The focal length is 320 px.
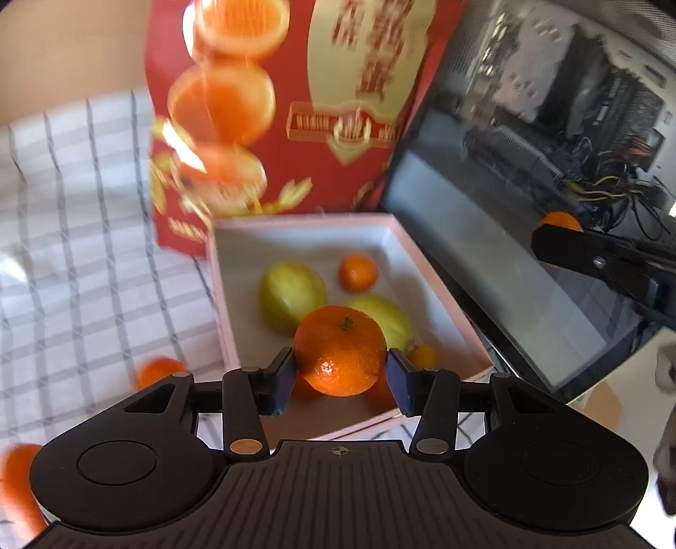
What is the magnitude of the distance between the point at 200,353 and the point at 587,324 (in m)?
0.345

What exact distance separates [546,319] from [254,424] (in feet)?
0.950

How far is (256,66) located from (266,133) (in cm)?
5.7

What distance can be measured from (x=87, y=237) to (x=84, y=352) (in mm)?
114

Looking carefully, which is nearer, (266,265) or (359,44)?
(359,44)

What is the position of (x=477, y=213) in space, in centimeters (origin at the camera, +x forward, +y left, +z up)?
(29.8, -14.3, 6.6)

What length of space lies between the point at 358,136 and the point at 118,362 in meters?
0.291

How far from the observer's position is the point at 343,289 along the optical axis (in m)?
0.333

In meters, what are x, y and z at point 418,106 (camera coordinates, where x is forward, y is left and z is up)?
(0.280, -0.082, 0.175)

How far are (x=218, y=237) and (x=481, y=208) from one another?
0.839 ft

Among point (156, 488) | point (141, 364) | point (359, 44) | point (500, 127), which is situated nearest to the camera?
point (156, 488)

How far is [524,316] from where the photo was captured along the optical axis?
0.276m

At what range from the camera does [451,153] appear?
37.7 centimetres

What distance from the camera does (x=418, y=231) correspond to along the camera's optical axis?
14.67 inches

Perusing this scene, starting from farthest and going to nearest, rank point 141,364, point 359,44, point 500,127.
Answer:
point 500,127, point 141,364, point 359,44

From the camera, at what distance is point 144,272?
285 millimetres

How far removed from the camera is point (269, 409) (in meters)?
0.097

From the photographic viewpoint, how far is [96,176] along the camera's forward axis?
0.817 feet

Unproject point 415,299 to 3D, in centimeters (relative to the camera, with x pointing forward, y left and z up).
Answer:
(32.3, -8.1, -2.2)

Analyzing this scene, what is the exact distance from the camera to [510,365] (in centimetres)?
29.4

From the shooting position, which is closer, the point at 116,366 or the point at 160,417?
the point at 160,417

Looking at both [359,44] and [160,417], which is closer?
[160,417]

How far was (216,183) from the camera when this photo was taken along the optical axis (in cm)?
24.9
